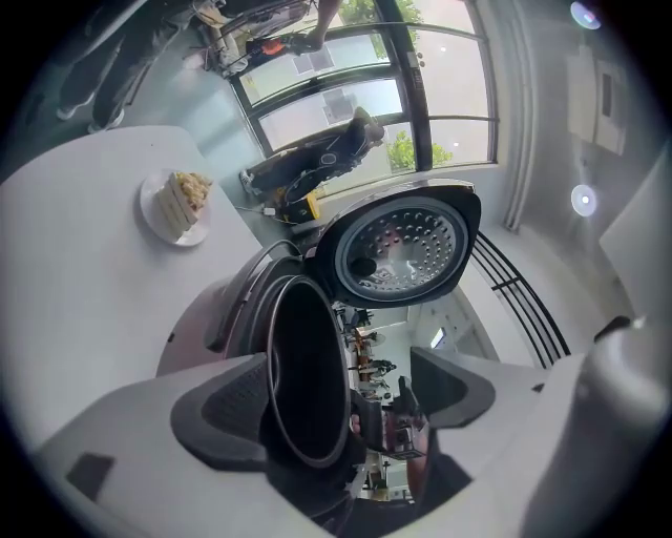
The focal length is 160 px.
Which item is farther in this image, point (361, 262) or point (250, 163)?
point (250, 163)

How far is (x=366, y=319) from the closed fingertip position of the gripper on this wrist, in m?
4.758

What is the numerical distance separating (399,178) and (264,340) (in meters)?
3.064

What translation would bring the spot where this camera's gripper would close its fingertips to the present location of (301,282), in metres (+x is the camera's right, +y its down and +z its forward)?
(-0.058, -0.041, 0.095)

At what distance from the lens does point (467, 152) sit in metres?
2.087

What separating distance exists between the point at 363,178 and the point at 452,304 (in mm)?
2959

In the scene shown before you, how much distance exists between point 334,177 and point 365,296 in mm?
1663

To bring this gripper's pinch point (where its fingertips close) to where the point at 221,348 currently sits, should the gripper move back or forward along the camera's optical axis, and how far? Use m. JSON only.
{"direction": "back", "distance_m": 0.021}

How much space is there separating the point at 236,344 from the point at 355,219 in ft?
0.584

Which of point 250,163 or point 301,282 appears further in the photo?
point 250,163

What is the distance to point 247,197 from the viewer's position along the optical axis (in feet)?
5.116

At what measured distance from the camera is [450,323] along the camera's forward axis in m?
2.905

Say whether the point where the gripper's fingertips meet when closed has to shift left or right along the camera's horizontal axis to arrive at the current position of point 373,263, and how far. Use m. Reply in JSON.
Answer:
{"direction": "right", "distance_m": 0.049}

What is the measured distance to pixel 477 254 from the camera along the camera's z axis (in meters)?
2.439

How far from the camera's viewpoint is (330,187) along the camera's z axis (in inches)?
102.72

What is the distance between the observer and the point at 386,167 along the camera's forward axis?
2.419m

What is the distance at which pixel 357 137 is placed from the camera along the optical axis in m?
1.193

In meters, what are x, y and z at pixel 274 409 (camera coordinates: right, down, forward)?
(-0.047, 0.099, 0.088)

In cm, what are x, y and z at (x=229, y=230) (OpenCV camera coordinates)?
(-26.2, -10.0, 32.7)

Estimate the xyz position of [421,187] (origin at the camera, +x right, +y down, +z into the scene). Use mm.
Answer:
(95, -98, 158)

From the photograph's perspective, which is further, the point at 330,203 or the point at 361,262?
the point at 330,203

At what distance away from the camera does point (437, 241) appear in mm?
225

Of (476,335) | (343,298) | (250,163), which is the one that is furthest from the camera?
(476,335)

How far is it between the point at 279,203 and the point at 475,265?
136.91 inches

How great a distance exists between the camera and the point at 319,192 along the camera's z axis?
2.658 m

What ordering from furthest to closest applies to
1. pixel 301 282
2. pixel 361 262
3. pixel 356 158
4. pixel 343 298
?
pixel 356 158 > pixel 343 298 > pixel 361 262 > pixel 301 282

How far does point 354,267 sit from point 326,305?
0.080 m
